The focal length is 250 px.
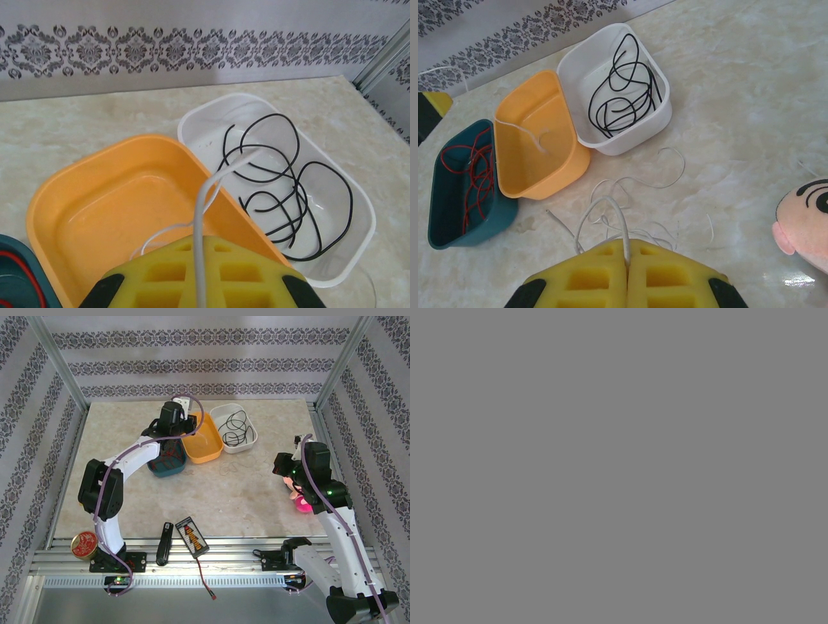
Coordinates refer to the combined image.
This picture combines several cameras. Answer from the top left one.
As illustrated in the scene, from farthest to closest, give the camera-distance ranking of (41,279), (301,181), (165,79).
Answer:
1. (165,79)
2. (301,181)
3. (41,279)

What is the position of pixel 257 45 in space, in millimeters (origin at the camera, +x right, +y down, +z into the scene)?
(96, -187, 425)

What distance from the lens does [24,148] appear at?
11.87 inches

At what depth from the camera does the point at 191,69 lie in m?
0.41

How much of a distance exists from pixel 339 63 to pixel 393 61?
0.445 feet

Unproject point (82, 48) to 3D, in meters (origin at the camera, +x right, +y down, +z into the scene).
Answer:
(-0.150, -0.137, 0.315)

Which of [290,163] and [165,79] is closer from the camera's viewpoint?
[290,163]

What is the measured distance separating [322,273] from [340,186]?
11.3 centimetres

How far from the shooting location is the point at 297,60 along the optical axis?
0.49 m

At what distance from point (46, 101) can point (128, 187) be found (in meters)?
0.18

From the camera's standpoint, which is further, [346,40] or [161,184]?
[346,40]

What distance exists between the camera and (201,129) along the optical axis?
356mm

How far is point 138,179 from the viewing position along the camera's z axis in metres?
0.31

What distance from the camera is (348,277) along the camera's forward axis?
314 mm

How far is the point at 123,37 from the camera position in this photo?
0.33 meters

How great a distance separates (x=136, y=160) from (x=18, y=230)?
13.6 centimetres

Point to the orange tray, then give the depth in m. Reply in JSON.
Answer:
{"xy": [128, 206], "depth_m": 0.289}

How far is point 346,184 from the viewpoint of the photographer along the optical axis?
12.34 inches
